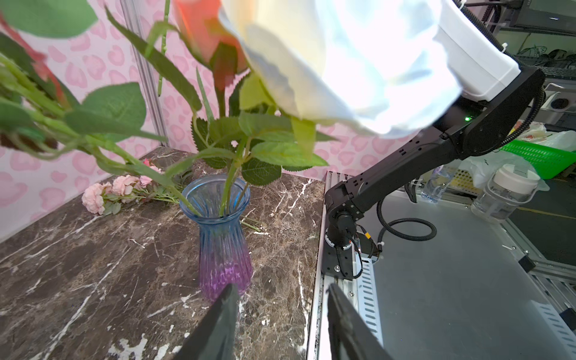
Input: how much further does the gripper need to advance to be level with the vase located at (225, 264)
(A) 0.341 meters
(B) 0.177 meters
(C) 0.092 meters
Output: B
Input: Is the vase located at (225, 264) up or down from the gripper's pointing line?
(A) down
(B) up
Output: A
